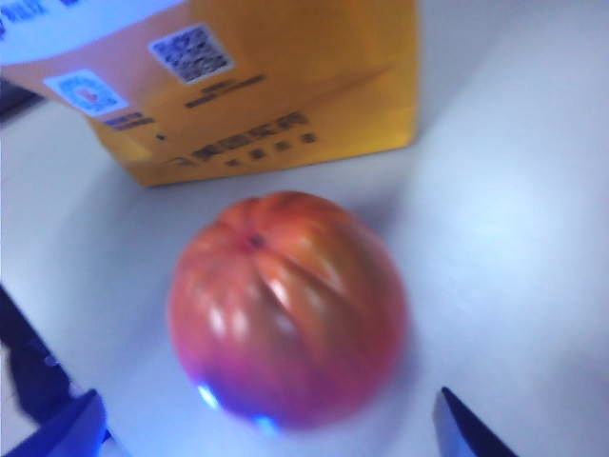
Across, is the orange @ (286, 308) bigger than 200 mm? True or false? False.
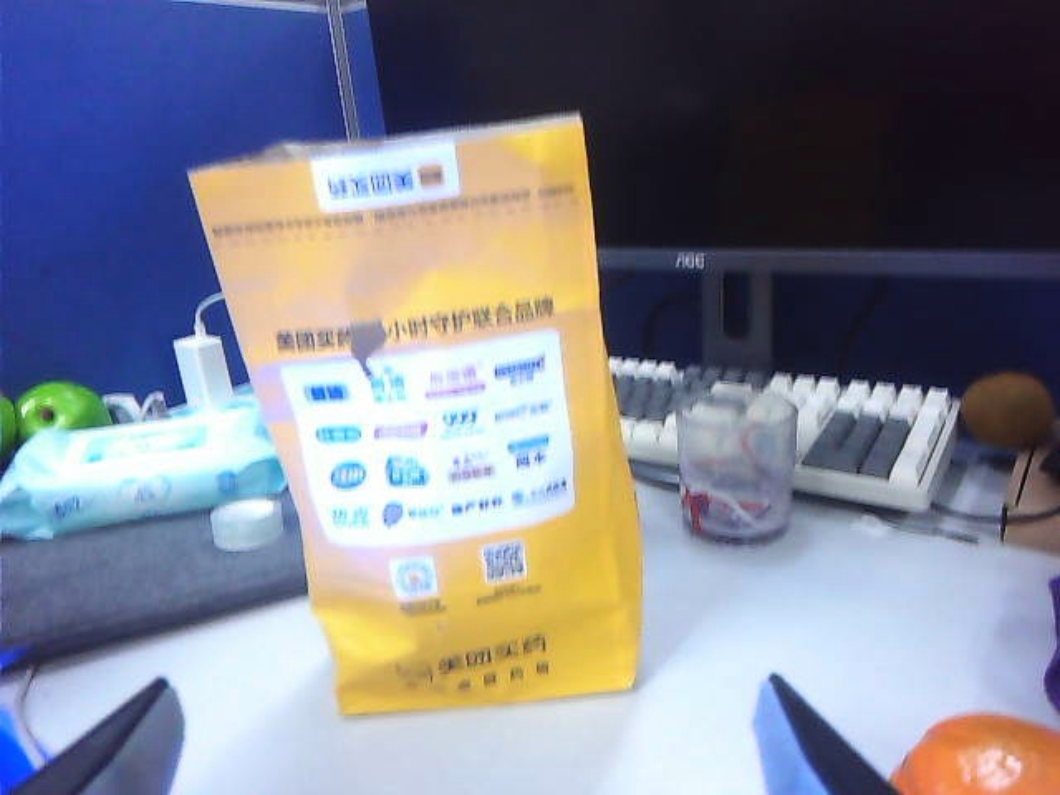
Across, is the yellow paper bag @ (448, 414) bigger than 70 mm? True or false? True.
